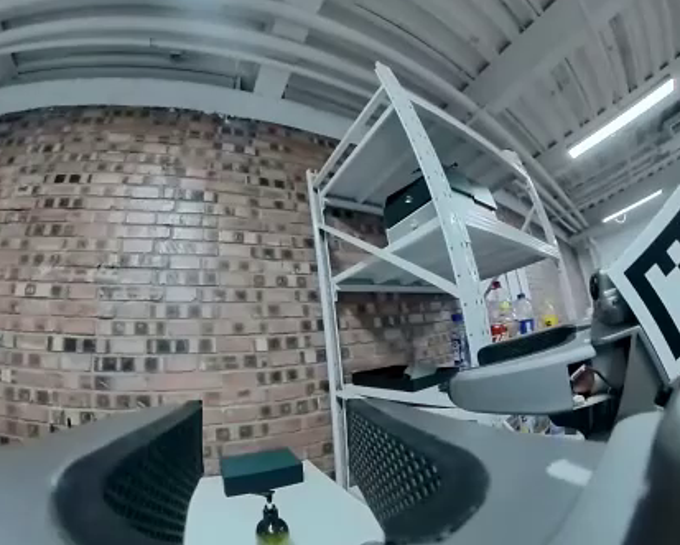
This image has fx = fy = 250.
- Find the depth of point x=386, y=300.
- 120.5 cm.
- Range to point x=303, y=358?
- 89.7 cm.
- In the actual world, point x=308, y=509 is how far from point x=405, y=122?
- 102.7 cm.
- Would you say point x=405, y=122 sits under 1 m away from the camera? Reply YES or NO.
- YES.
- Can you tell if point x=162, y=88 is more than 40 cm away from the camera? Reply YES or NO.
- YES.
